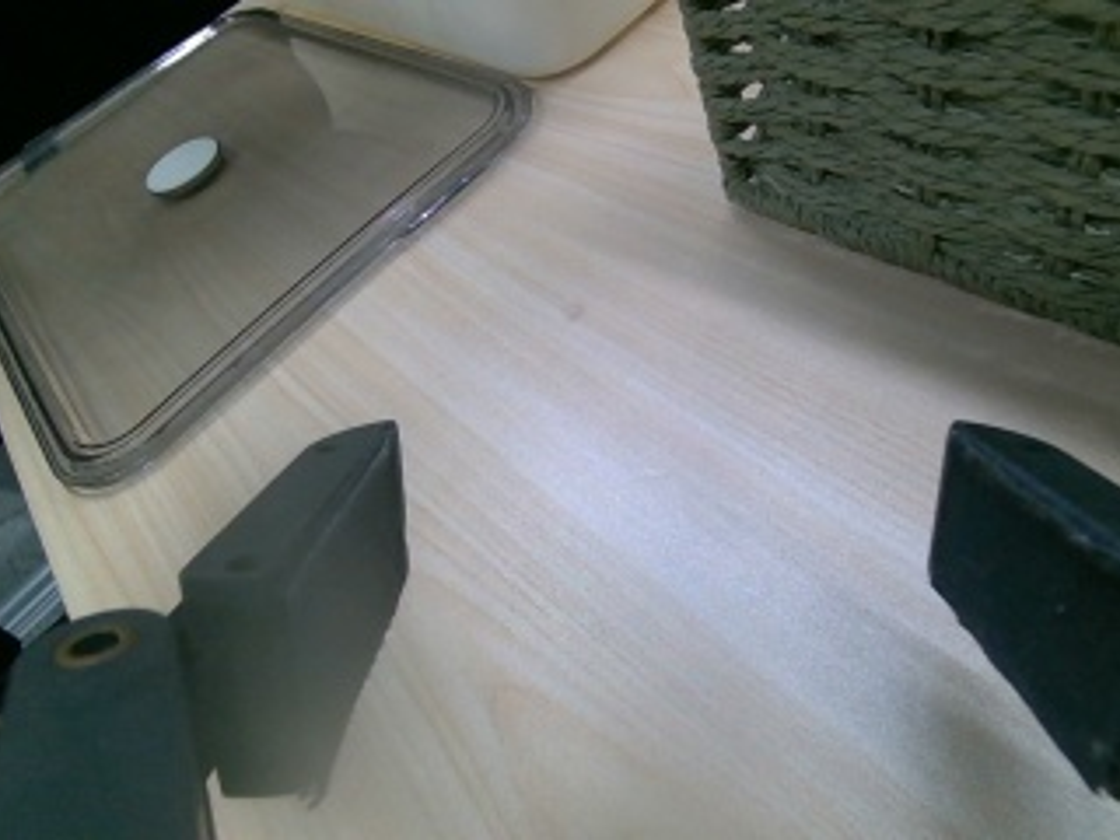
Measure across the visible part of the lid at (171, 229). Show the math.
Physical span: about 20.5 cm
Opposite edges: (10, 372), (382, 43)
Apparent span = sqrt((382 - 10)^2 + (372 - 43)^2) = 497 px
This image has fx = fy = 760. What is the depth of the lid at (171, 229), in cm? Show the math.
Depth = focal length * physical span / apparent span = 760 * 20.5 / 497 = 31.3 cm
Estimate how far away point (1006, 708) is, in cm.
11.9
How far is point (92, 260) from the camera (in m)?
0.32
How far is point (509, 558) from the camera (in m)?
0.17
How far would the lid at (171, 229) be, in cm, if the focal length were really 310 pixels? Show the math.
Depth = focal length * physical span / apparent span = 310 * 20.5 / 497 = 12.8 cm
